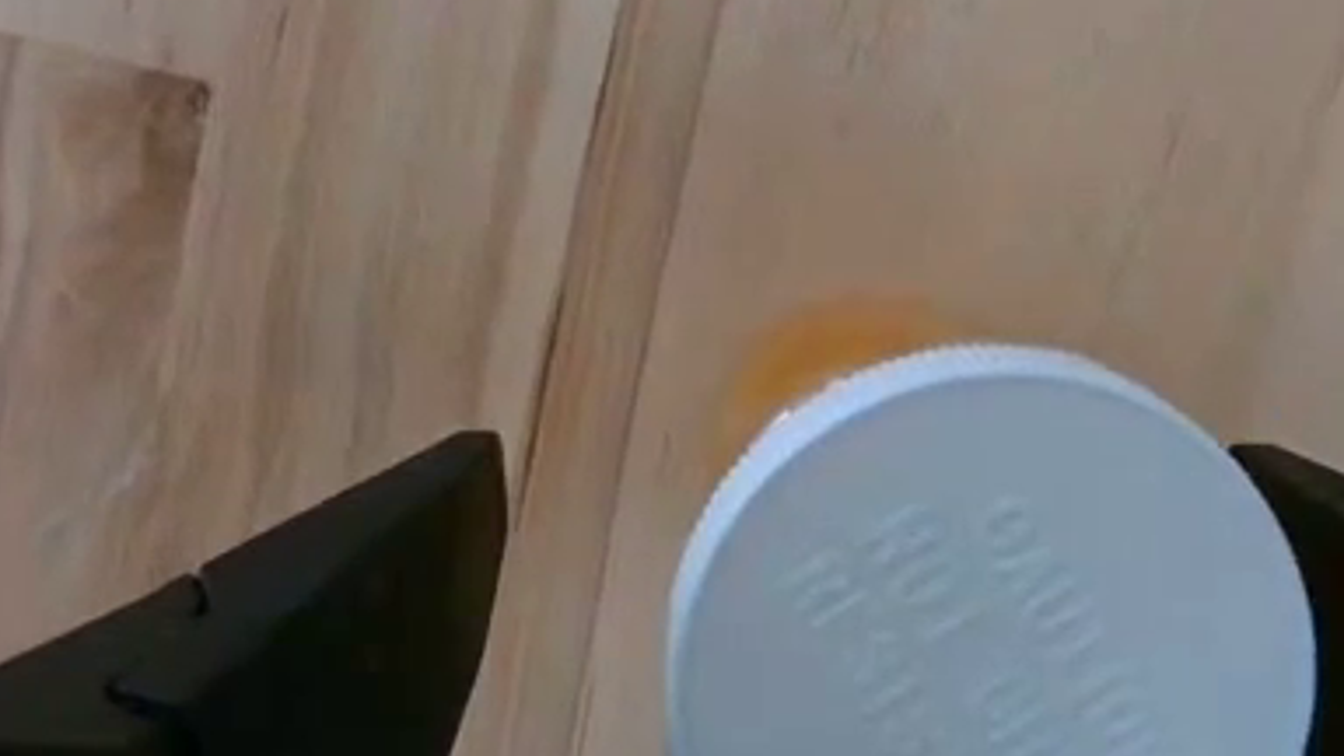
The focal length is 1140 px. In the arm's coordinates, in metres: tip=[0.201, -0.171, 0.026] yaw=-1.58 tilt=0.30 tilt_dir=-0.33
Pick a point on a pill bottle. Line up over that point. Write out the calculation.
Pill bottle: pixel (988, 628)
Spot straight below the gripper: (882, 501)
Error right in the picture ≈ 0.001 m
Error up in the picture ≈ -0.002 m
Picture right, in the arm's axes = (cos(yaw), sin(yaw)) = (cos(-1.58), sin(-1.58)) = (-0.009, -1.000)
Picture up, in the arm's axes = (-sin(yaw), cos(yaw)) = (1.000, -0.009)
Move = error right × picture right + error up × picture up = 0.001 × (-0.009, -1.000) + (-0.002) × (1.000, -0.009) = (-0.002, -0.001) m
Goal = tip + move = (0.201, -0.171) + (-0.002, -0.001) = (0.199, -0.172) m
Distance to move = √((-0.002)² + (-0.001)²) = 0.002 m
Already lined up (within 0.02 m)? 0.002 < 0.02, so yes
